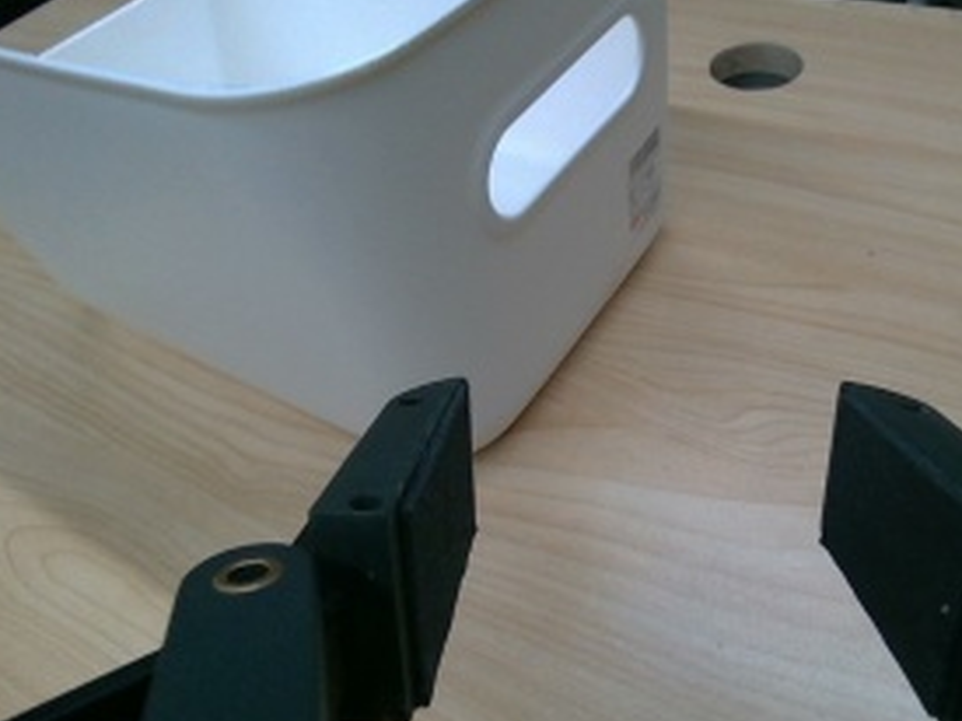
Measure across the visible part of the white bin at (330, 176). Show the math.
True span ≈ 24.0 cm
Edge pixels: (5, 218), (659, 218)
Span in pixels = 659 - 5 = 654 px
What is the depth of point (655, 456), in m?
0.264
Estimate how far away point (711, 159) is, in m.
0.363
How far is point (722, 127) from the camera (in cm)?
37.8
